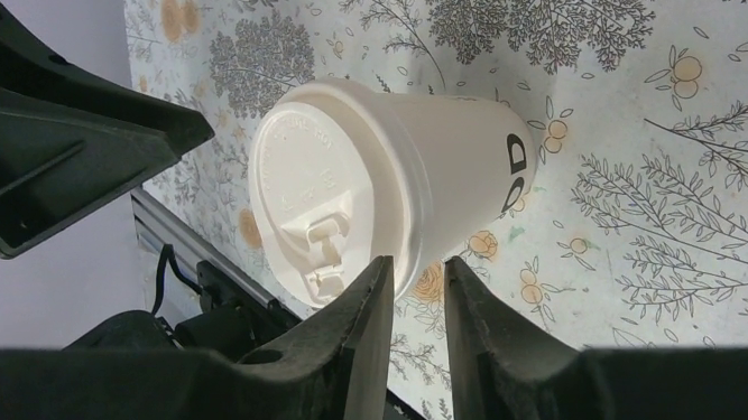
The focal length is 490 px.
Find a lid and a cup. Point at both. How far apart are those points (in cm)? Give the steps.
Lid: at (312, 185), depth ≈ 17.6 cm
Cup: at (387, 171), depth ≈ 16.0 cm
Difference in the image plane ≈ 2.9 cm
Depth difference = 17.6 - 16.0 = 1.6 cm
Straight-line distance = √(difference in the image plane² + depth difference²) = √(2.9² + 1.6²) = 3.3 cm
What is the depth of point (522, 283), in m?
0.27
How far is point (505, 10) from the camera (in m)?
0.24
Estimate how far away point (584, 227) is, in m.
0.24
